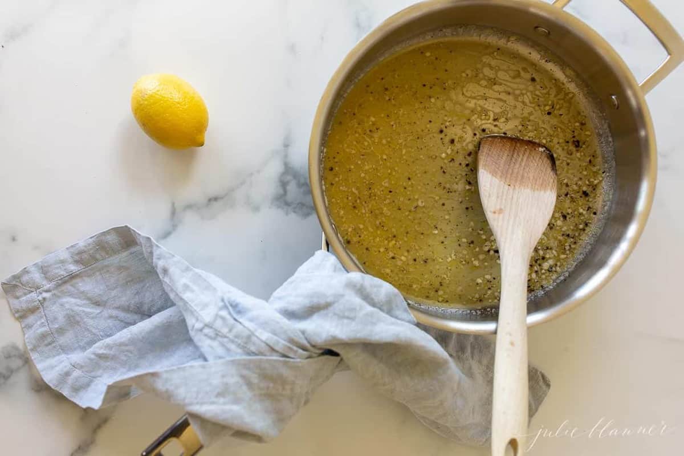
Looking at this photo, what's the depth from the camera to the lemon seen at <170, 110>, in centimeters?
64.5 centimeters, roughly.
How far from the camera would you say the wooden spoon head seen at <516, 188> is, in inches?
25.9 inches from the camera.
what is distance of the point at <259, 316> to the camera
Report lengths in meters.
It's about 0.614 meters away.
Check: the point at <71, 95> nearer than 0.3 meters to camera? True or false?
False
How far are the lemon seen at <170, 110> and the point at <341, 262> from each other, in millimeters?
The distance is about 183 millimeters.
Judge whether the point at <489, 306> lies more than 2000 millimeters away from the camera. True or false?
False
